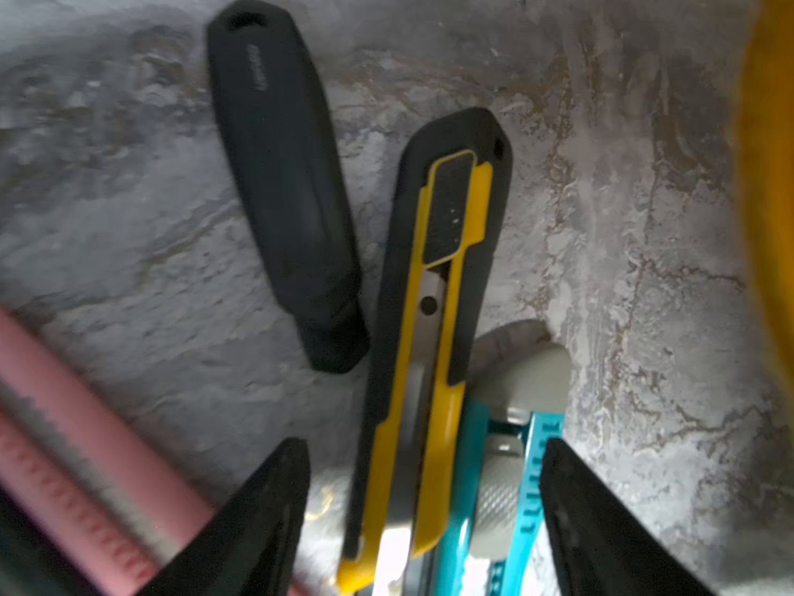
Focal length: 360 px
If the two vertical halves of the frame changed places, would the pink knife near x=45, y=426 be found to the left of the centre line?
No
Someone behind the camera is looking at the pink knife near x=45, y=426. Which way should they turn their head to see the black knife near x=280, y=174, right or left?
Right
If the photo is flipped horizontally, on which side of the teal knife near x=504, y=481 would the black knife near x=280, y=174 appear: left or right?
Right
